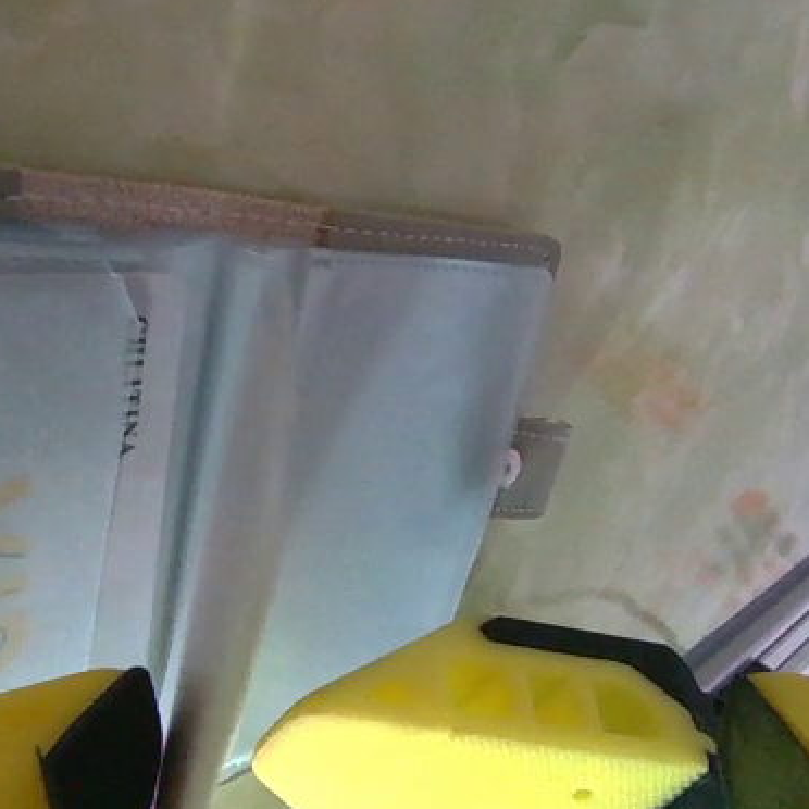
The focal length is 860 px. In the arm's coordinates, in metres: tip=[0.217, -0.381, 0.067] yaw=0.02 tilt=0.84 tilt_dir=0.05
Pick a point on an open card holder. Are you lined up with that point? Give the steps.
Open card holder: pixel (388, 372)
Going straight down, the gripper lands at: (218, 507)
Gap right in the image ~ 0.035 m
Gap up in the image ~ 0.007 m
Image right, in the arm's axes = (cos(yaw), sin(yaw)) = (cos(0.02), sin(0.02)) = (1.000, 0.020)
Image up, in the arm's axes = (-sin(yaw), cos(yaw)) = (-0.020, 1.000)
Move = gap right * image right + gap up * image up = 0.035 * (1.000, 0.020) + 0.007 * (-0.020, 1.000) = (0.035, 0.008) m
Goal = tip + move = (0.217, -0.381) + (0.035, 0.008) = (0.252, -0.373) m
Length of the move = sqrt(0.035**2 + 0.008**2) = 0.036 m
Lined up (within 0.02 m)? 0.036 >= 0.02, so no
